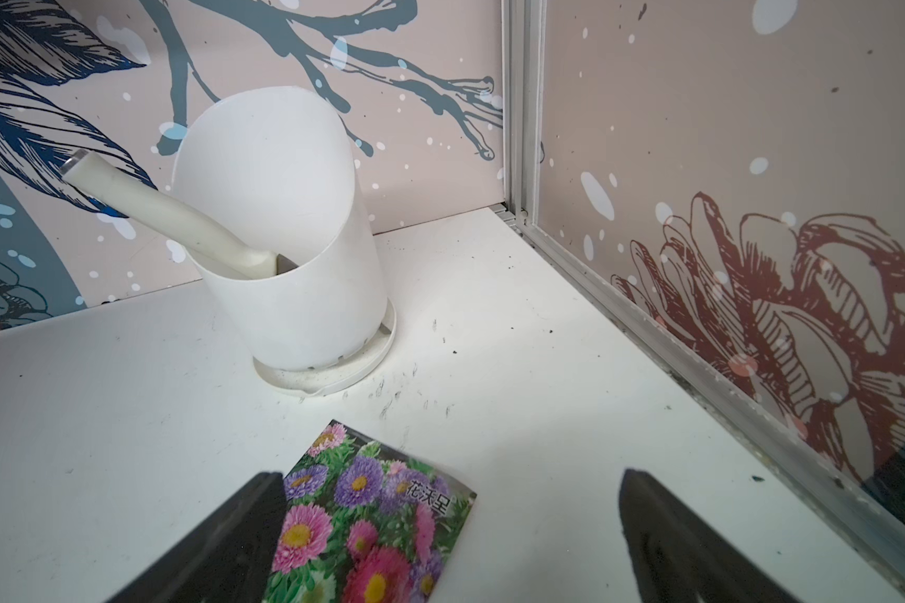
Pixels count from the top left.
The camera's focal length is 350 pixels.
Approach-axis distance from fingertips to the scoop at 177,218, please. No need to be exact. Answer in a sentence.
=> The scoop at 177,218 is 132mm ahead.
How far away is the pink-purple flower packet at 368,521 from the hand's fingertips? No need to be exact. Answer in a sentence.
=> It's 129mm.
Tell me if the scoop at 177,218 is further right than the fingers.
=> no
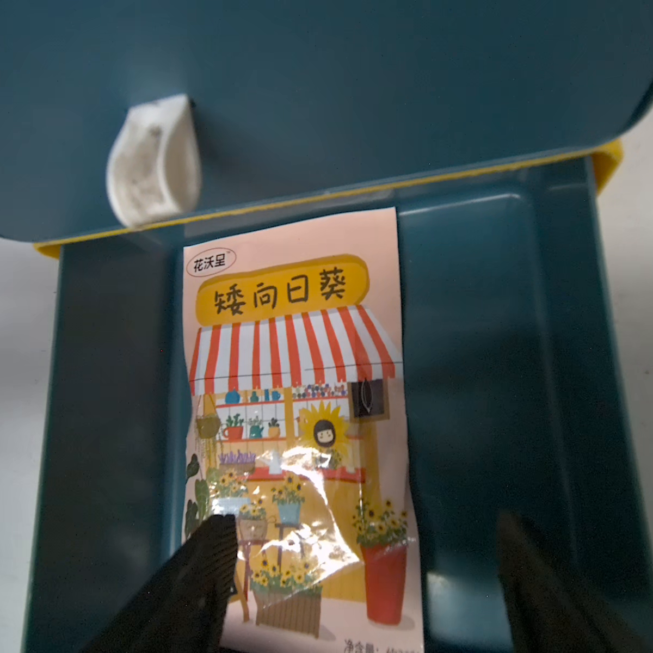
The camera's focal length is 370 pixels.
Approach-axis distance from fingertips to the orange-yellow cartoon-shop seed bag at 296,395, please. No need to be exact. Answer in a sentence.
=> The orange-yellow cartoon-shop seed bag at 296,395 is 72mm ahead.
How far away is the pulled-out blue drawer at 506,395 from the hand's fingertips? No need to be exact. Answer in a sentence.
=> It's 84mm.
Tell me if the orange-yellow cartoon-shop seed bag at 296,395 is further right than the fingers.
=> no
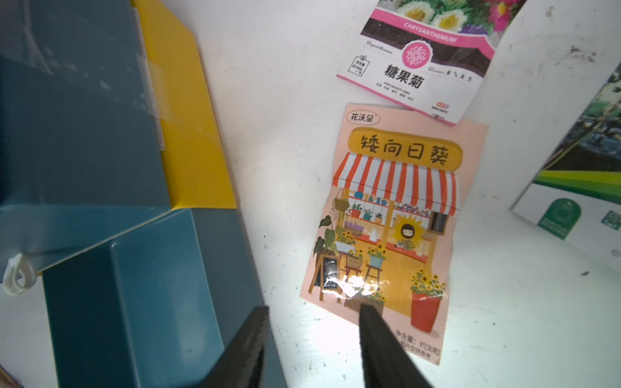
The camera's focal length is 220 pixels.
Approach-axis distance from fingertips to the shop packet at 386,235, please. No need to be exact. Answer in a sentence.
=> The shop packet at 386,235 is 92mm ahead.
How far away is the flower packet at 416,67 from the hand's fingertips? No need to be exact. Answer in a sentence.
=> It's 204mm.
Tell me if the shop packet at 386,235 is further right than the fingers.
=> yes
